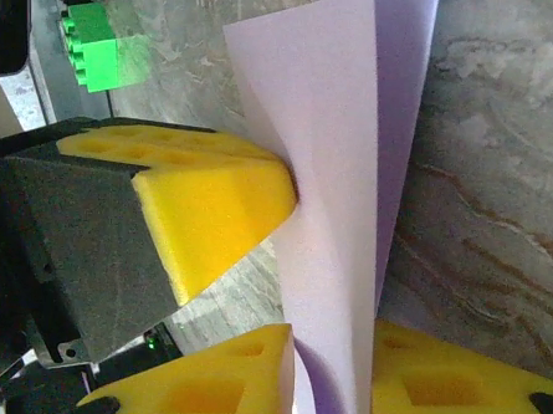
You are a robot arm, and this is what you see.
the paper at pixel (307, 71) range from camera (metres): 0.103
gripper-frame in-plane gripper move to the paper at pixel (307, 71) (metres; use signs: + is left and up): (+0.003, +0.045)
